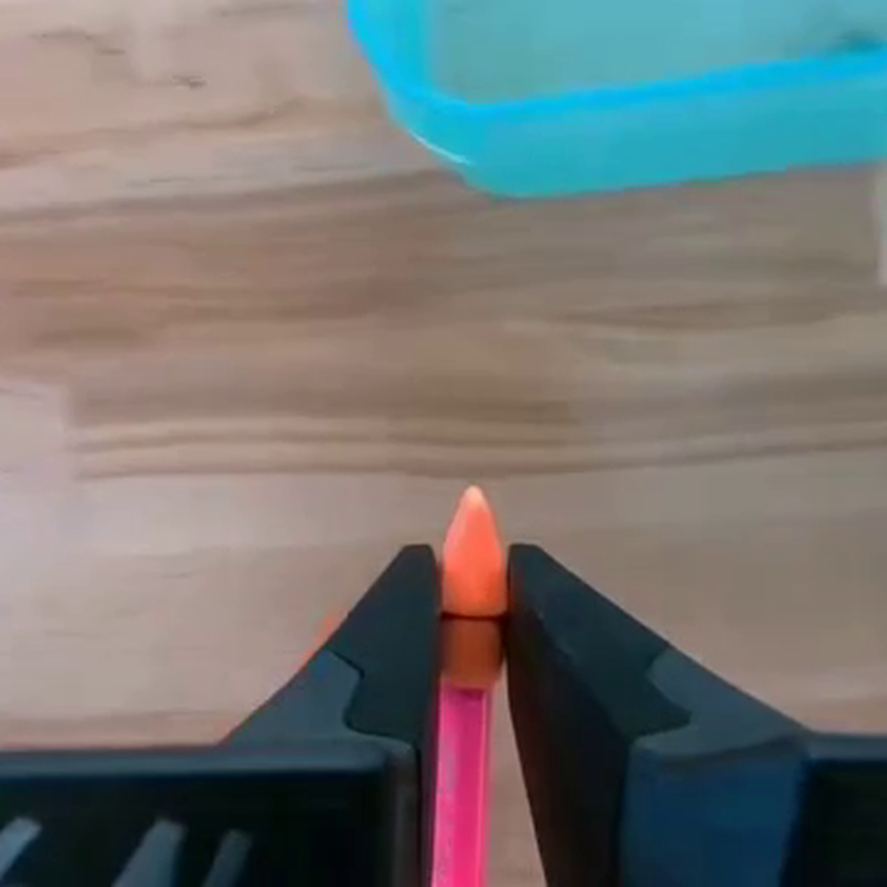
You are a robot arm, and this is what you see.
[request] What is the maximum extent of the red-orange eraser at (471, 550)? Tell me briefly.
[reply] I'd say 17 mm.
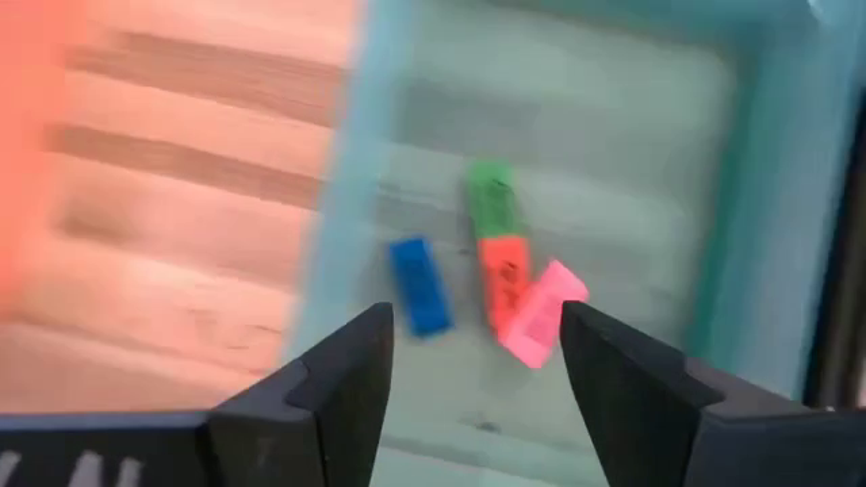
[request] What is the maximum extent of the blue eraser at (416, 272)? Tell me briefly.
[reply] I'd say 47 mm.
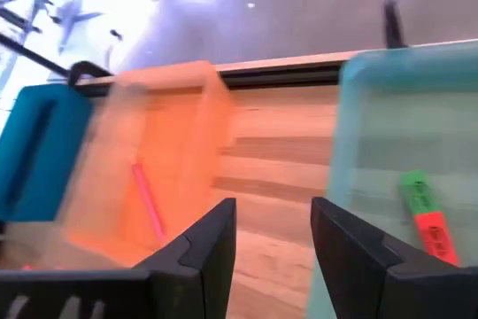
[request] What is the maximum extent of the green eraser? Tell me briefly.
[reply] I'd say 39 mm.
